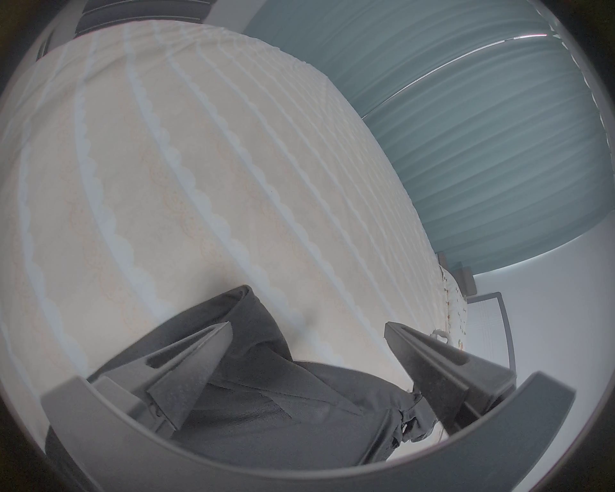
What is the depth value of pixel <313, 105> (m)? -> about 0.371 m
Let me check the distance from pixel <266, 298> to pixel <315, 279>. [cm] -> about 6.6 cm
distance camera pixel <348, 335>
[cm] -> about 19.9 cm
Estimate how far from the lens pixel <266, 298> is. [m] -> about 0.145 m
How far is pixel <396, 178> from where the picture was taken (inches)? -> about 30.9 in
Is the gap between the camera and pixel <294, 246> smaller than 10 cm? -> no
